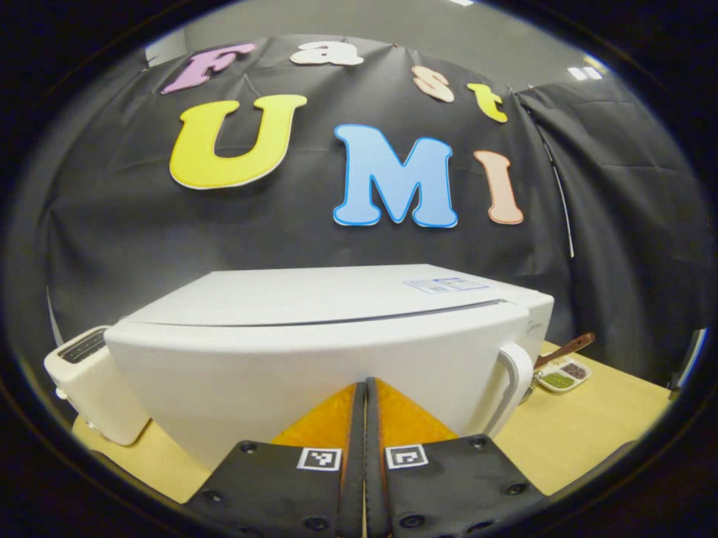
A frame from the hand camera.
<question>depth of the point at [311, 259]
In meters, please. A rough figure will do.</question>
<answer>From where the picture was taken, the point at [311, 259] is about 0.51 m away.</answer>
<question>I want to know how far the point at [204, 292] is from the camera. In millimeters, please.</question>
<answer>Seen from the camera, the point at [204, 292] lies at a depth of 229 mm.</answer>
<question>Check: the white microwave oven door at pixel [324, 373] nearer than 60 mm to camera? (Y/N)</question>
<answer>N.</answer>
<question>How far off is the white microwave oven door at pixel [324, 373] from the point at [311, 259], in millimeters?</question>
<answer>The direct distance between the point at [311, 259] and the white microwave oven door at pixel [324, 373] works out to 398 mm.</answer>
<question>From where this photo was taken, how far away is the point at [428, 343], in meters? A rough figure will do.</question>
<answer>From the viewpoint of this photo, the point at [428, 343] is 0.15 m away.</answer>
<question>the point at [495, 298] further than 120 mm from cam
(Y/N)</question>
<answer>Y.</answer>
